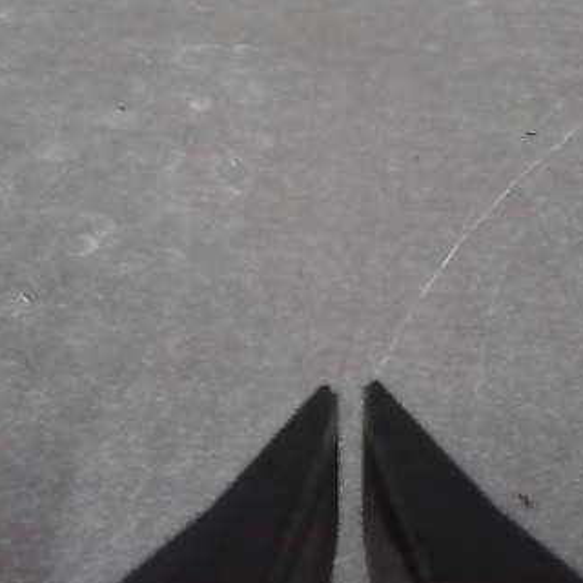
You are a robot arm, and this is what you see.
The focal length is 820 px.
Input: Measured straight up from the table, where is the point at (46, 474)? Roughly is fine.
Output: 0 centimeters
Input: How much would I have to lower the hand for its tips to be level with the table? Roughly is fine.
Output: 11 centimeters
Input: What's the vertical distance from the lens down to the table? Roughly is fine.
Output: 21 centimeters
